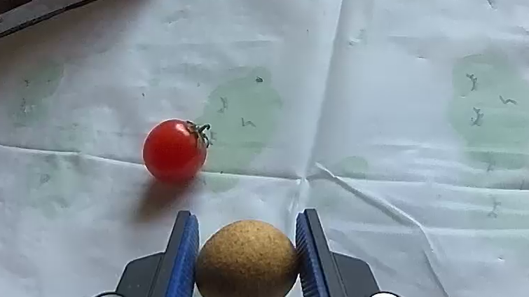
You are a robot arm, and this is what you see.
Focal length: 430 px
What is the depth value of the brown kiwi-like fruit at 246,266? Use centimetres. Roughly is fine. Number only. 11
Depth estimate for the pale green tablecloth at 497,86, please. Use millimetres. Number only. 180
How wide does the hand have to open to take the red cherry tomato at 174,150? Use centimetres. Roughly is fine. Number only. 3
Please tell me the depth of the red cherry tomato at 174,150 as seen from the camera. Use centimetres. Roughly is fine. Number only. 18
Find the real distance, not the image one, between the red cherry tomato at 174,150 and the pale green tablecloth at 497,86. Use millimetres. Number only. 151
